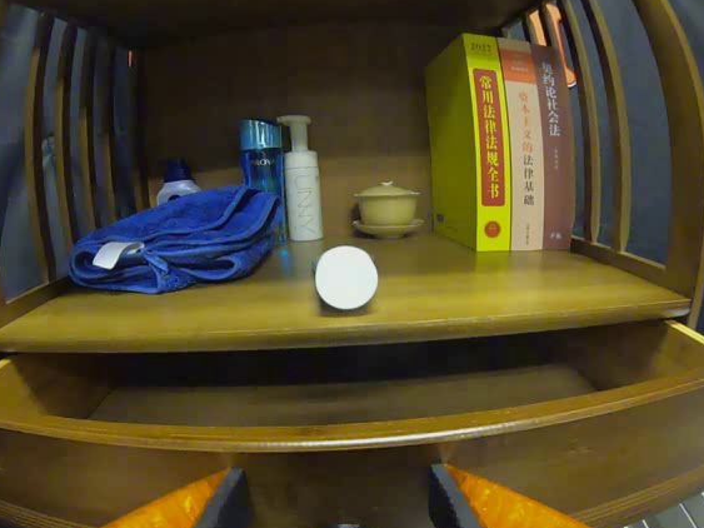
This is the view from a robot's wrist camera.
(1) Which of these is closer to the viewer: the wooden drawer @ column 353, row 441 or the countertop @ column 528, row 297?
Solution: wooden drawer
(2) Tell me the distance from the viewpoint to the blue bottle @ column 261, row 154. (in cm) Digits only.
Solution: 46.8
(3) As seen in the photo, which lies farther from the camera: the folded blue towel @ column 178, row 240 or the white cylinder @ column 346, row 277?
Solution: folded blue towel
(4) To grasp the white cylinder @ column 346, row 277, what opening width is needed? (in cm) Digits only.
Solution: 3.8
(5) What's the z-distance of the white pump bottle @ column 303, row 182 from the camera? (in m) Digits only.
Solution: 0.505
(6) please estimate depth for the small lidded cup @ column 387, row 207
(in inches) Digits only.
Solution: 19.0
